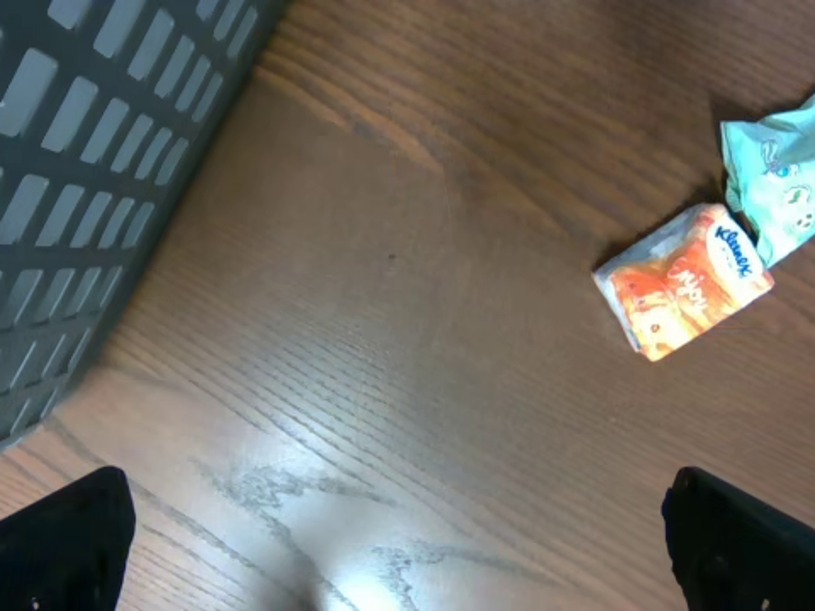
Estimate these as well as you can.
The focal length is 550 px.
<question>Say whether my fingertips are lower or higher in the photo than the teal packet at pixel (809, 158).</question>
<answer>lower</answer>
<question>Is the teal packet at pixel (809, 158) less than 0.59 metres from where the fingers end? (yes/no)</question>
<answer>yes</answer>
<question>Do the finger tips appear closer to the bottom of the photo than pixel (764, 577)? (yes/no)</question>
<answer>no</answer>
